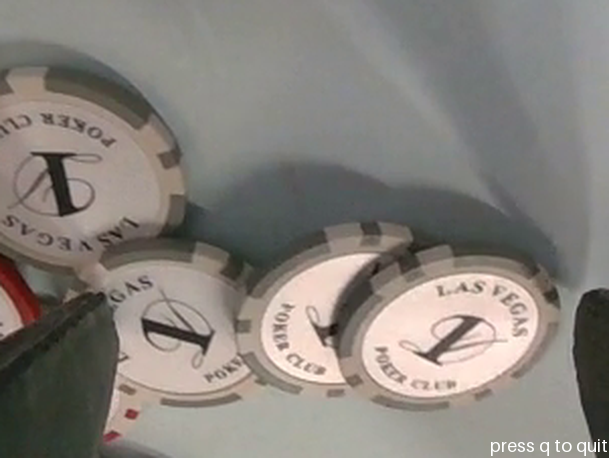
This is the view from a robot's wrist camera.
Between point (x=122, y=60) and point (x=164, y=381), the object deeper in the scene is point (x=164, y=381).
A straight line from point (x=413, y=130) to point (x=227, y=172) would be 31 mm long.
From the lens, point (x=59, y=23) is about 126 mm away.
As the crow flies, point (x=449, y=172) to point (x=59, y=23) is 63 mm.
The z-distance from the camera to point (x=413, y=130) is 133 mm.
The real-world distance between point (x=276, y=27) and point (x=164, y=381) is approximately 73 mm.
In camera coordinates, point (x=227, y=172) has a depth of 141 mm.
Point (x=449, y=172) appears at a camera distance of 138 mm.
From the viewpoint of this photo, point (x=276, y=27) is 124 mm away.
